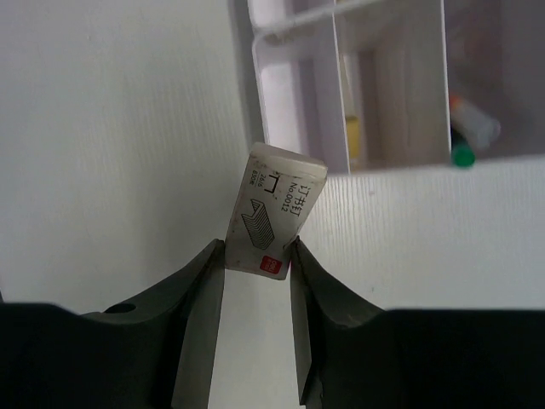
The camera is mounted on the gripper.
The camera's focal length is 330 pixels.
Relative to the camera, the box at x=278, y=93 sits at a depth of 277 millimetres.
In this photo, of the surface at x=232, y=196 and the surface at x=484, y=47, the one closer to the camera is the surface at x=484, y=47.
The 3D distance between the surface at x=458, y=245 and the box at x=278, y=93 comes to 213 millimetres.
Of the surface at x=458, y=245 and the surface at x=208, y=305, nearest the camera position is the surface at x=208, y=305.
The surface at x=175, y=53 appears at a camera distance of 275 millimetres.
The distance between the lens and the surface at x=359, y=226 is 300 millimetres.
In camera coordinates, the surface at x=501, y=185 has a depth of 295 millimetres.
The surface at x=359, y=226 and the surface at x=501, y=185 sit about 132 millimetres from each other.
